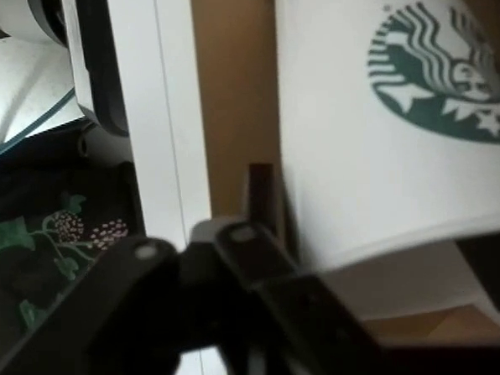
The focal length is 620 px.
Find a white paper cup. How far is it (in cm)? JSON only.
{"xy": [422, 169], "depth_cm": 12.6}
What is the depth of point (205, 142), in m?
0.202
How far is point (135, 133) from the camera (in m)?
0.236
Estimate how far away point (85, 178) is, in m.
1.104
